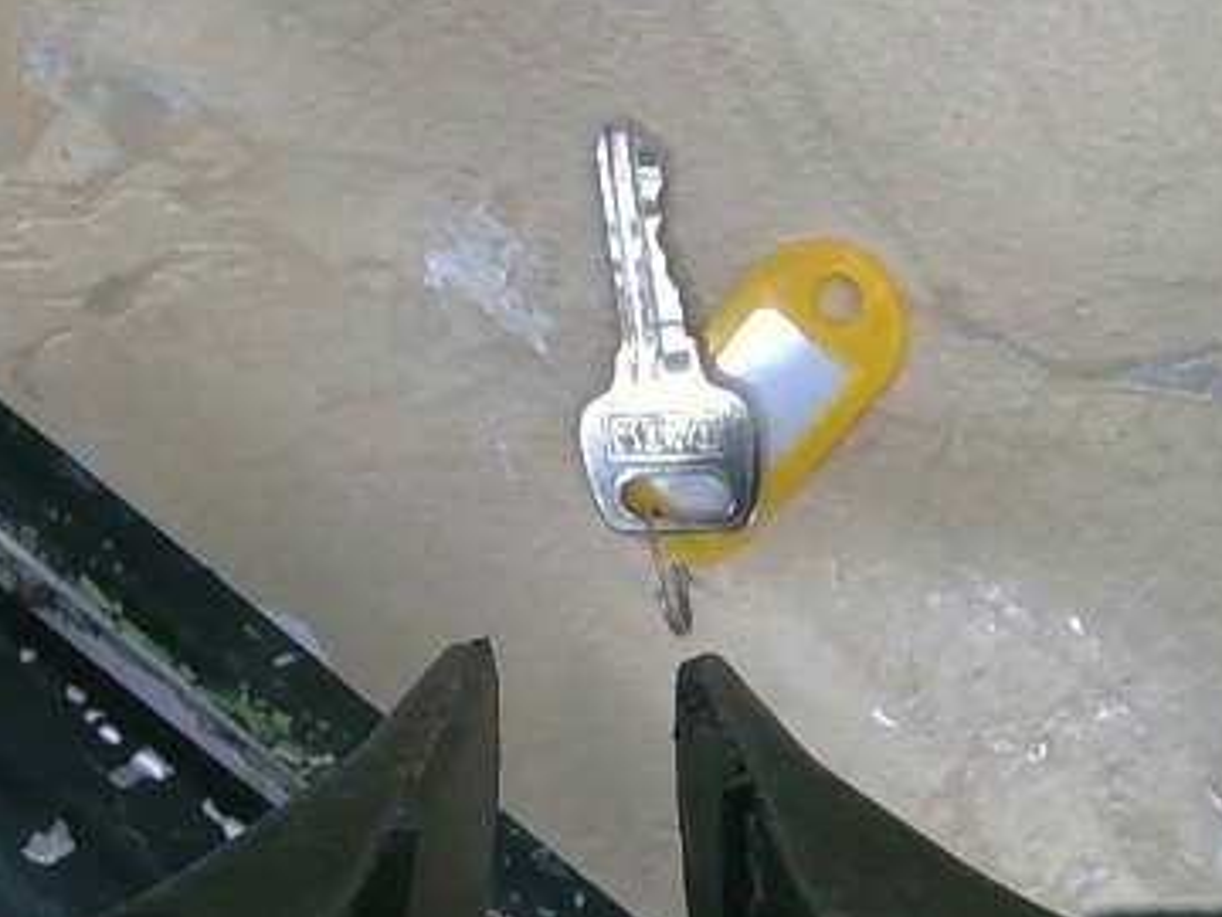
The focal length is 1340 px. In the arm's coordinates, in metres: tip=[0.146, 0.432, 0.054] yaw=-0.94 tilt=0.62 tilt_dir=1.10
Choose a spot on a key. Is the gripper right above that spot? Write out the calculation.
Key: at (653, 409)
Where the gripper would land: (670, 558)
Gap right in the image: about -0.002 m
Gap up in the image: about 0.021 m
Image right, in the arm's axes = (cos(yaw), sin(yaw)) = (cos(-0.94), sin(-0.94)) = (0.590, -0.808)
Image up, in the arm's axes = (-sin(yaw), cos(yaw)) = (0.808, 0.590)
Move = gap right * image right + gap up * image up = -0.002 * (0.590, -0.808) + 0.021 * (0.808, 0.590) = (0.016, 0.014) m
New position = tip + move = (0.146, 0.432) + (0.016, 0.014) = (0.162, 0.446) m
Distance to move = sqrt(0.016^2 + 0.014^2) = 0.021 m
Lined up (within 0.02 m)? 0.021 >= 0.02, so no
